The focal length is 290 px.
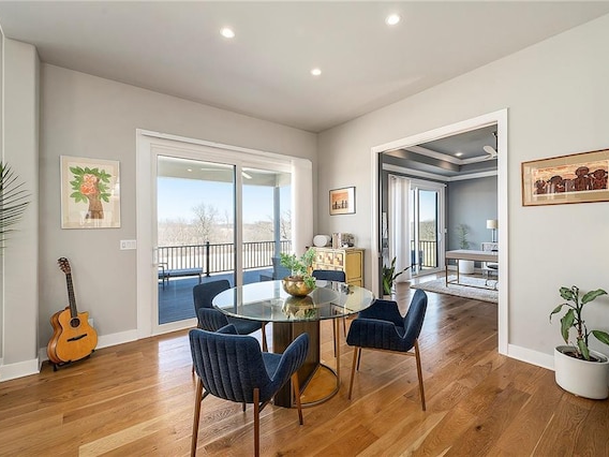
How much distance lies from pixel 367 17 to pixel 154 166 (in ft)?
9.45

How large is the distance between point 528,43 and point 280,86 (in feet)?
8.26

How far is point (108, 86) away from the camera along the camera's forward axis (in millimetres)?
3367

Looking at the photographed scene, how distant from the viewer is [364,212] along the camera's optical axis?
446cm

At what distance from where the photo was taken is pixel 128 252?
3.48m

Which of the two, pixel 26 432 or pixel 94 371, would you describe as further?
pixel 94 371

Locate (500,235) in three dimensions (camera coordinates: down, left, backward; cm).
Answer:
(7, -204, -295)

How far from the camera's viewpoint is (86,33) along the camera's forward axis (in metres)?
2.57

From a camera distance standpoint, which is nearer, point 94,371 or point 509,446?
point 509,446

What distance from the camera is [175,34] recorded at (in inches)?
101

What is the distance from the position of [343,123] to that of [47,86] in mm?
3708

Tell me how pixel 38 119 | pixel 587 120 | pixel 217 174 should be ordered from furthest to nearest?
pixel 217 174 → pixel 38 119 → pixel 587 120

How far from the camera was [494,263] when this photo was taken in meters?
5.94

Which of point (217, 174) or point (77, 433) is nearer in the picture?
point (77, 433)

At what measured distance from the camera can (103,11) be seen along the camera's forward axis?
2295 mm

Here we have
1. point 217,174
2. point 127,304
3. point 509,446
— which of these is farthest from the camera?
point 217,174

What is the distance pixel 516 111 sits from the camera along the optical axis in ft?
9.18

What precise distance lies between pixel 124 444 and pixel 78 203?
2.49 m

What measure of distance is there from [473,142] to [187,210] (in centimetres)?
559

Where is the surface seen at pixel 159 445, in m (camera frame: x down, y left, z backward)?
(1.31, 0.87, -1.78)

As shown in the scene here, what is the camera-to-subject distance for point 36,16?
2.39 m

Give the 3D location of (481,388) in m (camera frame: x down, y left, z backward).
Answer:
(1.30, -1.44, -2.30)

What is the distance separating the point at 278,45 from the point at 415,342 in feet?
9.17
